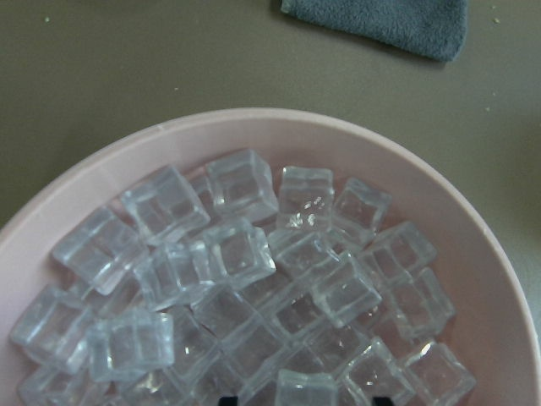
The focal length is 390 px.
Who's closer to the camera, the spot at pixel [367, 122] or the spot at pixel [84, 259]?
a: the spot at pixel [84, 259] b: the spot at pixel [367, 122]

a

Which sits further from the lens, the spot at pixel [352, 295] or the spot at pixel [494, 113]?
a: the spot at pixel [494, 113] b: the spot at pixel [352, 295]

a

I'd like the distance from the camera to the spot at pixel [401, 150].
a: 67 millimeters b: 140 millimeters

b

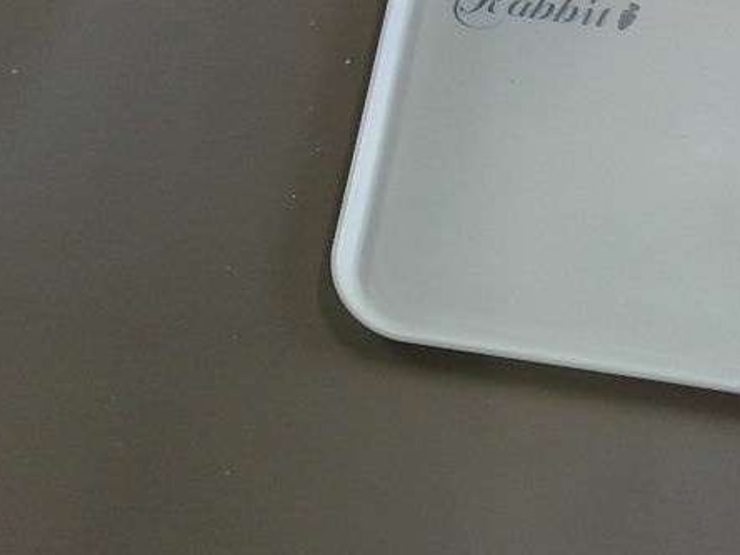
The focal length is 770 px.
Which sits further from the lens, the spot at pixel [535, 64] or the spot at pixel [472, 435]?
a: the spot at pixel [472, 435] b: the spot at pixel [535, 64]

b

I'd like the distance from the camera to the spot at pixel [720, 269].
a: 311 millimeters b: 220 millimeters

a

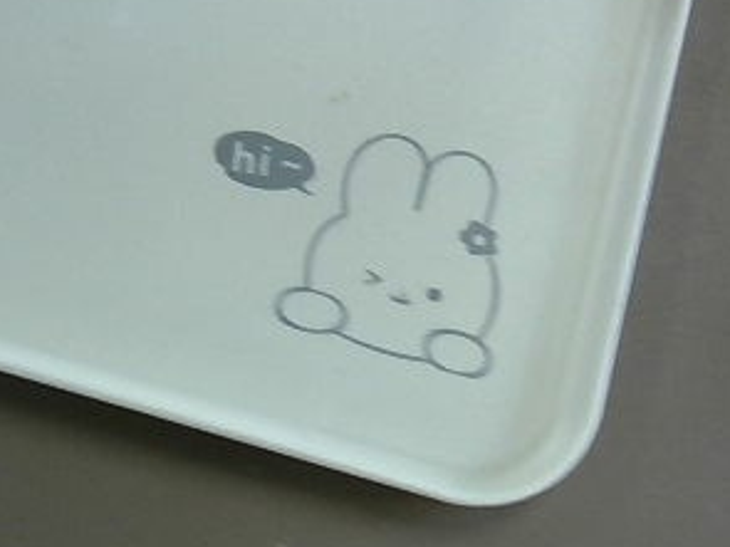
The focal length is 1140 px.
I'd like the distance from the camera to the spot at pixel [13, 332].
a: 603 millimeters b: 303 millimeters

b

